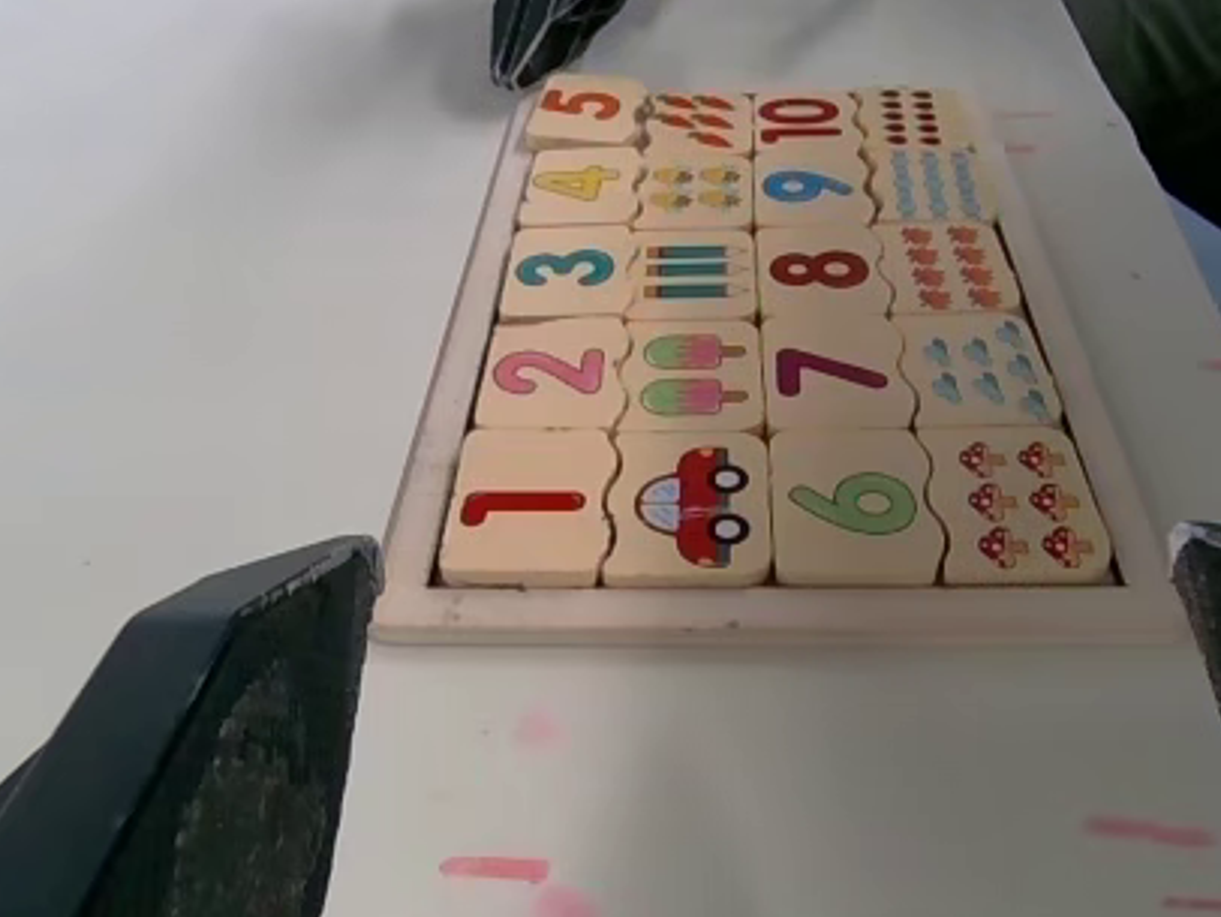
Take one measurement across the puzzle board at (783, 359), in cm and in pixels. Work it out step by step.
Physical size ~ 13.1 cm
Edges: (440, 359), (1084, 359)
Apparent size = 1084 - 440 = 644 px
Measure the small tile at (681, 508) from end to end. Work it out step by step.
Physical size ~ 2.8 cm
Edges: (610, 510), (769, 507)
Apparent size = sqrt((769 - 610)**2 + (510 - 507)**2) = 159 px
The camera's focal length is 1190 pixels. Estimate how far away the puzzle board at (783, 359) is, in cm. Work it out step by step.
Distance = focal length * physical size / apparent size = 1190 * 13.1 / 644 = 24.2 cm
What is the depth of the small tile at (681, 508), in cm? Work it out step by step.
Distance = focal length * physical size / apparent size = 1190 * 2.8 / 159 = 21.0 cm
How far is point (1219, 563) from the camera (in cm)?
9.6
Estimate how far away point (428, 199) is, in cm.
30.0
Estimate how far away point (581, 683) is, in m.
0.187
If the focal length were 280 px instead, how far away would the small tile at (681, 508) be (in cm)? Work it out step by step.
Distance = focal length * physical size / apparent size = 280 * 2.8 / 159 = 4.9 cm
